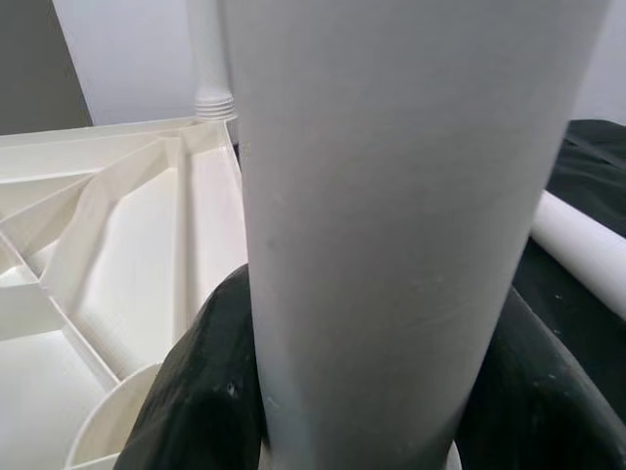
| pixel (63, 213) vs pixel (224, 285) closest | Pixel (224, 285). |
| farther item, pixel (97, 109) vs pixel (274, 454) | Pixel (97, 109). |
| pixel (130, 193) distance from viewpoint | 340 mm. |
| estimated depth of pixel (470, 449) | 61 mm. |
| pixel (103, 191) z distance from camera | 343 mm. |
| 3D distance between pixel (274, 454) and pixel (97, 109) | 598 mm. |
